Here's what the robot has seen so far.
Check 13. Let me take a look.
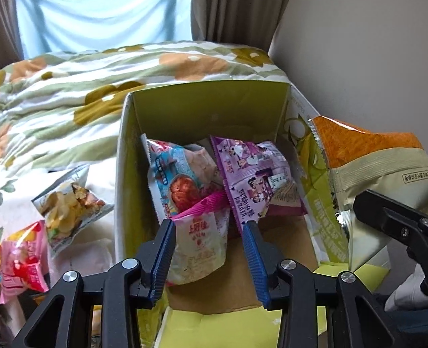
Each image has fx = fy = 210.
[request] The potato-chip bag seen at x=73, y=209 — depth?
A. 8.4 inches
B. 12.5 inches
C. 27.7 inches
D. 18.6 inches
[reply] A
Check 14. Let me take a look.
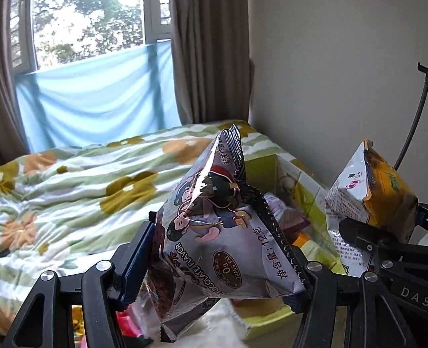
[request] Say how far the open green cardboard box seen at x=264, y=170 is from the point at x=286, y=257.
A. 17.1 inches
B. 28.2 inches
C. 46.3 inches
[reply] A
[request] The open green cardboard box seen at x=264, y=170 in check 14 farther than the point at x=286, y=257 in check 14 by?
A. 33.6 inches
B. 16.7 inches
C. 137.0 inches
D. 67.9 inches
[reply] B
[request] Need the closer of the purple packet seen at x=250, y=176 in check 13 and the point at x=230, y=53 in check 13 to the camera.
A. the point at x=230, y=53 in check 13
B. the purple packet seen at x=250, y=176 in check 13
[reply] B
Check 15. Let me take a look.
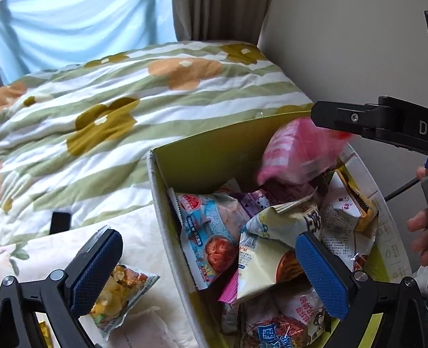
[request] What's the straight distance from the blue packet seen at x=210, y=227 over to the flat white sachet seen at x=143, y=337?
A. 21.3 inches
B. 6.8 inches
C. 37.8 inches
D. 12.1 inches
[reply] B
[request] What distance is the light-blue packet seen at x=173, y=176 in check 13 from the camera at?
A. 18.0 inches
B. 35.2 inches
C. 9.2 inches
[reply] C
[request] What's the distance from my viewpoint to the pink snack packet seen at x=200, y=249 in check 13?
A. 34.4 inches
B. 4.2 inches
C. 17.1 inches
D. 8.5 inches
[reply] D
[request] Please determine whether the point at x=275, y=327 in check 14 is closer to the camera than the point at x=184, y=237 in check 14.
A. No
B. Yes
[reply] A
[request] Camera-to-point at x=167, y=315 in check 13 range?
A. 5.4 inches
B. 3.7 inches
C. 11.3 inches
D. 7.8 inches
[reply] D
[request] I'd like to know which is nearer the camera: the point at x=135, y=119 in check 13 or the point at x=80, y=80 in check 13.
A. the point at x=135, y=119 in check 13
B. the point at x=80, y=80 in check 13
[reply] A
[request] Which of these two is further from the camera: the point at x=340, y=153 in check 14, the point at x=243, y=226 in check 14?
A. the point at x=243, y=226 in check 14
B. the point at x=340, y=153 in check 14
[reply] B
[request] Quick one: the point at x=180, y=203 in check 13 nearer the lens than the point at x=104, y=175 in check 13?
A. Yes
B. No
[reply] A
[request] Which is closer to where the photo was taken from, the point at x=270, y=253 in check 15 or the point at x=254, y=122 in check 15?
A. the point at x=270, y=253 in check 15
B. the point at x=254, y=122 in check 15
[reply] A
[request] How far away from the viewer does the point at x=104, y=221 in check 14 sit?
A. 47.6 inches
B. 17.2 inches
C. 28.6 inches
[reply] C
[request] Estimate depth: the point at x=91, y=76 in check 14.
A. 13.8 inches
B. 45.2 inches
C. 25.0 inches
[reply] B
